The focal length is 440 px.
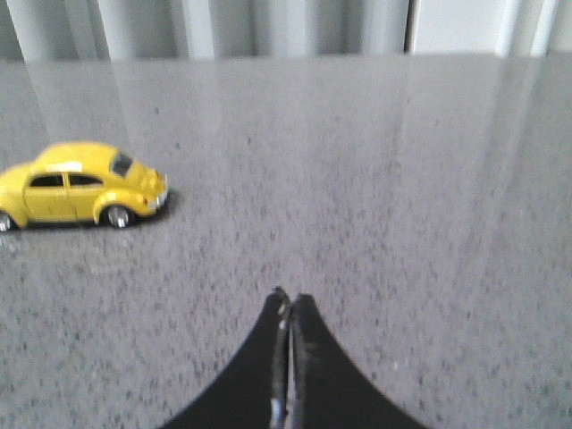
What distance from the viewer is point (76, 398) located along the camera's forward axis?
6.57 inches

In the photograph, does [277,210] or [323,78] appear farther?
[323,78]

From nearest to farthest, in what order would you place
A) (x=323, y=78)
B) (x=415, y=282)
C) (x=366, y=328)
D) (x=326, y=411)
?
(x=326, y=411) → (x=366, y=328) → (x=415, y=282) → (x=323, y=78)

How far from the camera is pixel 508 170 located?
320mm

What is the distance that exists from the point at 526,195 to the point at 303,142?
171 mm

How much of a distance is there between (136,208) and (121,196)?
0.011 metres

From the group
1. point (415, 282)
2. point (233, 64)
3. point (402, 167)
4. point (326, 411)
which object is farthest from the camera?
point (233, 64)

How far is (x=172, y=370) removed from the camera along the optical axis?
177mm

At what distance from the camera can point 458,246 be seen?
9.58 inches

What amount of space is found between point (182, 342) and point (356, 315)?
78 millimetres

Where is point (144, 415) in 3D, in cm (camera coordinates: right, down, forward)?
(-5.3, 7.6, 16.0)

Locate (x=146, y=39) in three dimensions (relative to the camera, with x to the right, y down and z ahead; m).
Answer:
(-0.200, -0.231, 0.616)

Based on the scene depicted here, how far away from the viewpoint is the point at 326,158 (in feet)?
1.123

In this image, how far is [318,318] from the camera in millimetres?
98

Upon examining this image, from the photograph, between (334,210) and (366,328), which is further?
(334,210)

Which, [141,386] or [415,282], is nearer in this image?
[141,386]

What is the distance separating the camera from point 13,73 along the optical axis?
0.570 metres

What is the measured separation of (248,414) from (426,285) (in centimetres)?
16.9

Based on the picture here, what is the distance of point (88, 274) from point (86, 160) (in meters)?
0.070

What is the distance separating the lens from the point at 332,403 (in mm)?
68

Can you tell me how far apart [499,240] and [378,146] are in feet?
0.458

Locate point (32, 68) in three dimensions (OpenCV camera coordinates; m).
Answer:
(-0.343, -0.183, 0.590)

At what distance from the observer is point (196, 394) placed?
0.167m
